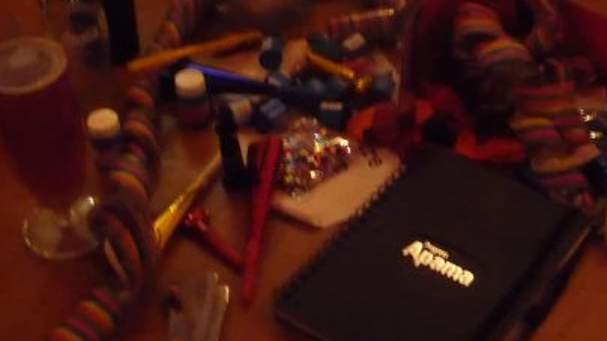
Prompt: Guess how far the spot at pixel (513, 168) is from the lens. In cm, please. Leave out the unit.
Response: 120.5

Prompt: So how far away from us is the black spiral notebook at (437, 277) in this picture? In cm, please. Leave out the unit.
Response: 109.8

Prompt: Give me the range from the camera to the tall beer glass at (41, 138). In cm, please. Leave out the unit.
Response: 110.8

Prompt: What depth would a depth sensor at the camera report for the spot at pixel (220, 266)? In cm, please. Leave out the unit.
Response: 114.5

